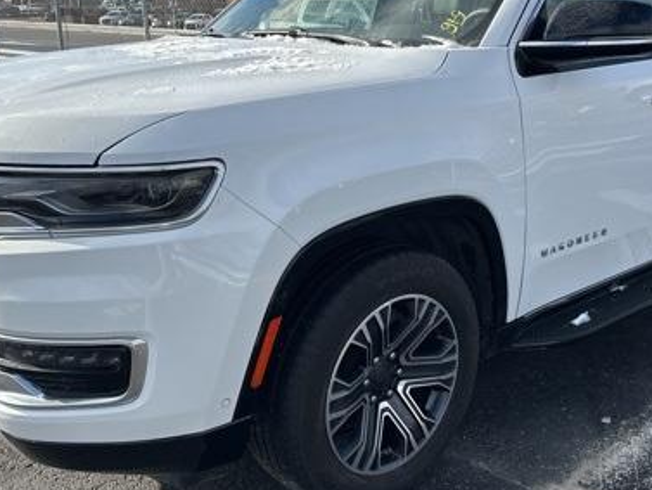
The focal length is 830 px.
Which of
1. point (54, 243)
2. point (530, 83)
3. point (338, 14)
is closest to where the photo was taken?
point (54, 243)

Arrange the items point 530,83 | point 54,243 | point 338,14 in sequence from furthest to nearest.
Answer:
1. point 338,14
2. point 530,83
3. point 54,243

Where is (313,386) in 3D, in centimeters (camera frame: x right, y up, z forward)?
(-3, -41, 241)

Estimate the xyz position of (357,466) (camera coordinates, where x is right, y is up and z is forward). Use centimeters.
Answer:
(10, -71, 268)

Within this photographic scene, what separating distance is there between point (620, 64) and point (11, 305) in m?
2.33

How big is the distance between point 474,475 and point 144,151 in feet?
5.60

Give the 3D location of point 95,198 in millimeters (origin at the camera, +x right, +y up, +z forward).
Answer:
(-570, 116, 2101)

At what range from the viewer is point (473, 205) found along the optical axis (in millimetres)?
2714

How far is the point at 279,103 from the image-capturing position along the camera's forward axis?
2.28 meters

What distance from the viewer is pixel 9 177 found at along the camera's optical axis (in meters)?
2.13

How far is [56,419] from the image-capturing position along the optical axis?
7.17 feet

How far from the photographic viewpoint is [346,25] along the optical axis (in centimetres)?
330

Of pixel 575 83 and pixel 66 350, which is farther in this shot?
pixel 575 83

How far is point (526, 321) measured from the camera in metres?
3.16

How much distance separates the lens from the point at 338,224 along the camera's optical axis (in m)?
2.34

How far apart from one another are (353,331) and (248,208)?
1.85 feet

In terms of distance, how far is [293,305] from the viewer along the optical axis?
7.96 feet

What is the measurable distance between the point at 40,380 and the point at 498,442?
176cm

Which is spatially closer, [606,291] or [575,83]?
[575,83]

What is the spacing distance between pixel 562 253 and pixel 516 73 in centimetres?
73

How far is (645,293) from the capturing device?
3573mm

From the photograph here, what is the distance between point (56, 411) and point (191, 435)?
35 centimetres

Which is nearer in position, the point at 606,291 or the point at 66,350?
the point at 66,350
